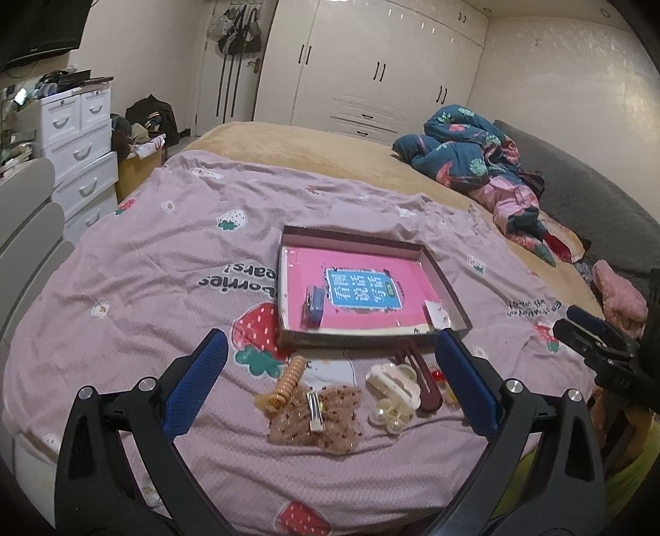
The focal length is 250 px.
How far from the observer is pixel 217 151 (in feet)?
2.740

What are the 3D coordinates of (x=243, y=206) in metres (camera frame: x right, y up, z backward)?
(-0.182, 0.118, -0.506)

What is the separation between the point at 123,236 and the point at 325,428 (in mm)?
439

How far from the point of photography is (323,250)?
48.1 cm

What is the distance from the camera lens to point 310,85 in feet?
6.974

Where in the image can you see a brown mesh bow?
(318,419)

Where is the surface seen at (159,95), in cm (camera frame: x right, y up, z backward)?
(-167.1, 164.1, -166.2)

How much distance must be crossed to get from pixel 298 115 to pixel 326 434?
8.998ft

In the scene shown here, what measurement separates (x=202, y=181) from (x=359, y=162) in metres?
0.760

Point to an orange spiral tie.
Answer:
(287,382)

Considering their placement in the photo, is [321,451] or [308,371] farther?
[308,371]

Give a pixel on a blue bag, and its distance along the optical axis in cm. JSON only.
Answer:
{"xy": [316, 303], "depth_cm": 33.3}

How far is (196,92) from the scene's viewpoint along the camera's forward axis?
91.53 inches

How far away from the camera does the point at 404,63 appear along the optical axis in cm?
201.6

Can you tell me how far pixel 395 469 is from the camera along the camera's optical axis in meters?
0.197

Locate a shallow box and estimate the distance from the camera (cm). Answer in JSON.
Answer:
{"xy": [444, 285], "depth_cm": 44.8}

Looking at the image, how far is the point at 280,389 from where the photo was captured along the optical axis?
0.765ft

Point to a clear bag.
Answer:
[437, 311]

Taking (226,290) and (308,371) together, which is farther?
(226,290)

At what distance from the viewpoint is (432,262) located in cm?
49.4

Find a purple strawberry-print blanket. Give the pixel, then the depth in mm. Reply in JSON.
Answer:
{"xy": [165, 264], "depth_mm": 337}

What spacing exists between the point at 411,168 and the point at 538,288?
1.021 metres

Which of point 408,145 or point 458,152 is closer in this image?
point 458,152
